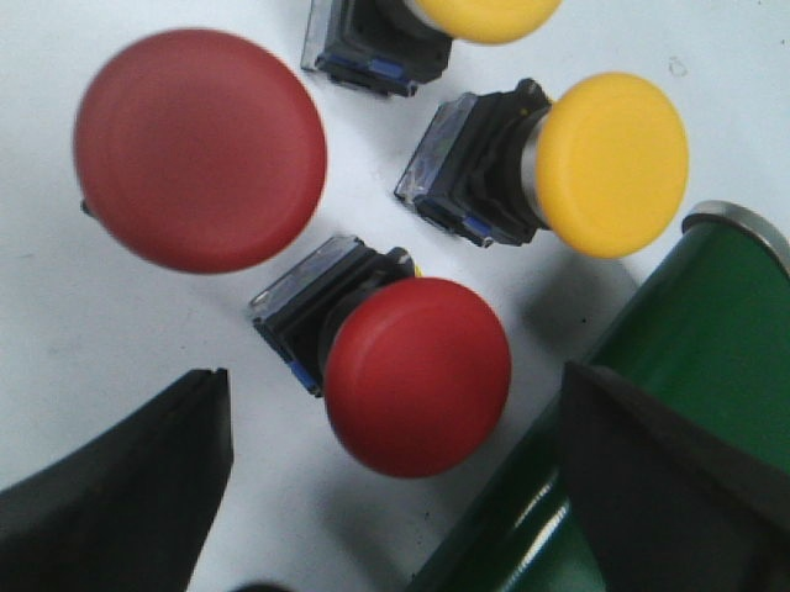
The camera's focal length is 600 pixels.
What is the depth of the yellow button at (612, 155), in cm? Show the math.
True size ≈ 3.8 cm
Endpoints: (612, 73), (612, 257)
Size in pixels = 257 - 73 = 184 px
Distance = focal length · true size / size in pixels = 600 · 3.8 / 184 = 12.4 cm
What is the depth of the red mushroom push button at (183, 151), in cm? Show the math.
True size ≈ 3.7 cm
Endpoints: (74, 151), (325, 151)
Size in pixels = 325 - 74 = 251 px
Distance = focal length · true size / size in pixels = 600 · 3.7 / 251 = 8.8 cm
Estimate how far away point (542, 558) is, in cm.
13.5
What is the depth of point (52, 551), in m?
0.06
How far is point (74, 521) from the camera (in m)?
0.07
